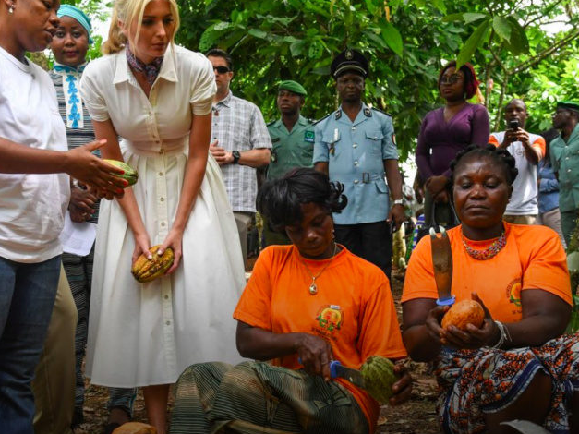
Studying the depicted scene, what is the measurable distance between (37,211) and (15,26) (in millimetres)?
594

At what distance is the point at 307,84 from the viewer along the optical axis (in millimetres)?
6568

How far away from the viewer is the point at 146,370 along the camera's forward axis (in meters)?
3.26

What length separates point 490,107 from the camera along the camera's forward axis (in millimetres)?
10450

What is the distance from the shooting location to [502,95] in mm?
8190

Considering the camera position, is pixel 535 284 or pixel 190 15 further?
pixel 190 15

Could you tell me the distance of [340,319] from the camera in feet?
9.54

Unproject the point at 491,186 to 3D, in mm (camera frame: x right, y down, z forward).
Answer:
(756, -116, 2788)

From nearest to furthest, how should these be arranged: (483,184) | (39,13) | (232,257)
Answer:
(39,13) < (483,184) < (232,257)

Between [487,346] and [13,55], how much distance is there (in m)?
1.84

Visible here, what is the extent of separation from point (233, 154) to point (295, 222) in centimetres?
256

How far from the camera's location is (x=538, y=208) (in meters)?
8.04

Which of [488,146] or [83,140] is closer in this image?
[488,146]

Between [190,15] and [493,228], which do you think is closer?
[493,228]

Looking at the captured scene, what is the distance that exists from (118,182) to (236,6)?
4.76 meters

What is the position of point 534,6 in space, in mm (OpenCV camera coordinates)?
(2267, -1947, 6912)

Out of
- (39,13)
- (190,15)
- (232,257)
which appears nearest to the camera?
(39,13)

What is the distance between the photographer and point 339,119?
5.63 m

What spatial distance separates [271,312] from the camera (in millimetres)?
3002

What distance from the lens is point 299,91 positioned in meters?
6.80

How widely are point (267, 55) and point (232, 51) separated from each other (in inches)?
18.6

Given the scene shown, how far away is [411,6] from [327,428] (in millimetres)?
5137

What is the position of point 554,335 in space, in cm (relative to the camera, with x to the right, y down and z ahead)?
(93, 42, 263)
